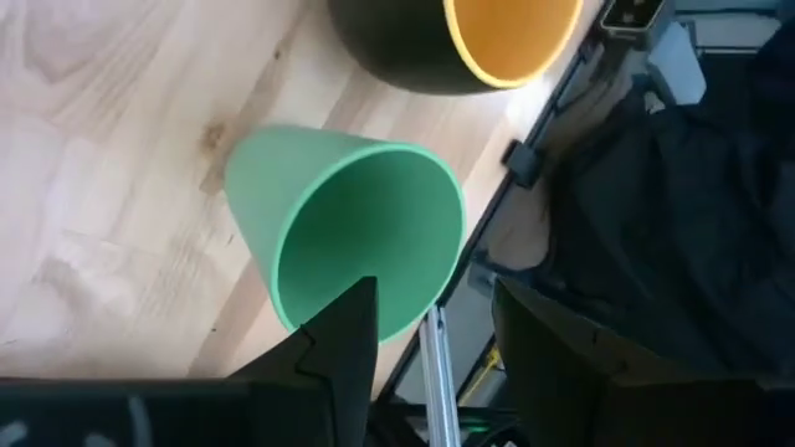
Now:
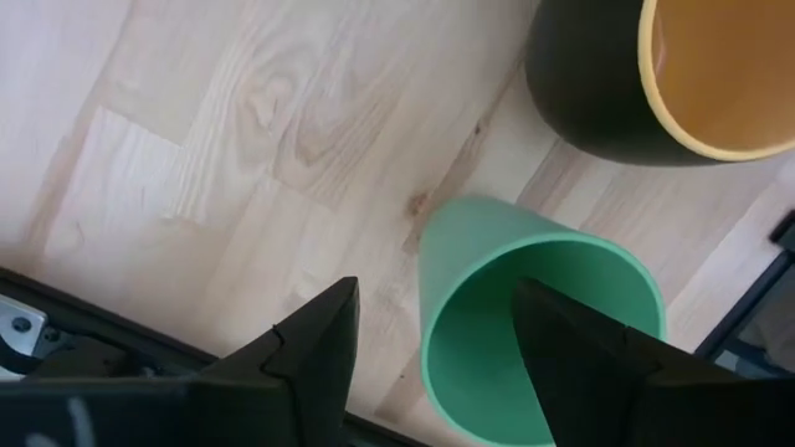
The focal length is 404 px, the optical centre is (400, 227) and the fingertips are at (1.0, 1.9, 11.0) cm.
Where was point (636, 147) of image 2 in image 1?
[429, 77]
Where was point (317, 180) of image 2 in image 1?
[69, 104]
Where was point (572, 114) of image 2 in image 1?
[374, 40]
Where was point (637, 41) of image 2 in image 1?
out of view
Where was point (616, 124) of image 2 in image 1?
[418, 52]
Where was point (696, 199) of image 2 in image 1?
[458, 131]
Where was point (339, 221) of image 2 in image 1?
[112, 159]
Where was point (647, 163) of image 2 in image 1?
[438, 92]
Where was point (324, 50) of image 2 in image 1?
out of view
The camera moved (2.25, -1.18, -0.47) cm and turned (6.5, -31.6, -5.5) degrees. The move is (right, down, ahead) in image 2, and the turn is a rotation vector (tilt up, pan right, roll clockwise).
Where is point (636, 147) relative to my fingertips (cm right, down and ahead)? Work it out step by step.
Same point in image 1: (429, 77)
Lens distortion: small
With the camera's turn undone = (429, 77) rotated by (-6.5, 31.6, 5.5) degrees = (700, 116)
Parallax in x = 700 − 636 = 64 px
Pixels from centre = 700 − 400 = 300 px
Depth = (focal length × move right − pixels from centre × move ahead) ÷ parallax = (404 × 2.25 − 300 × (-0.47)) ÷ 64 = (909 − (-141)) ÷ 64 = 1050 ÷ 64 = 16.4 cm
Right of the camera = (x − centre x) × depth ÷ focal length = (636 − 400) × 16.4 ÷ 404 = 9.6 cm
Down from the camera = (y − centre y) × depth ÷ focal length = (147 − 227) × 16.4 ÷ 404 = -3.2 cm
From the fingertips = (right, down, depth) − fingertips = (9.6, -3.2, 16.4) − (1.0, 1.9, 11.0) = (8.6, -5.1, 5.4) cm
Would closing now pinch that exact spot? no
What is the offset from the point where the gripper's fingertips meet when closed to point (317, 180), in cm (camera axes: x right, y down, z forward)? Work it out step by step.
Same point in image 1: (69, 104)
Lens distortion: small
With the camera's turn undone = (69, 104) rotated by (-6.5, 31.6, 5.5) degrees = (356, 160)
Parallax in x = 356 − 317 = 39 px
Pixels from centre = 356 − 400 = -44 px
Depth = (focal length × move right − pixels from centre × move ahead) ÷ parallax = (404 × 2.25 − (-44) × (-0.47)) ÷ 39 = (909 − 20.68) ÷ 39 = 888.32 ÷ 39 = 22.8 cm
Right of the camera = (x − centre x) × depth ÷ focal length = (317 − 400) × 22.8 ÷ 404 = -4.7 cm
Down from the camera = (y − centre y) × depth ÷ focal length = (180 − 227) × 22.8 ÷ 404 = -2.7 cm
From the fingertips = (right, down, depth) − fingertips = (-4.7, -2.7, 22.8) − (1.0, 1.9, 11.0) = (-5.7, -4.6, 11.8) cm
Would closing now pinch that exact spot? no
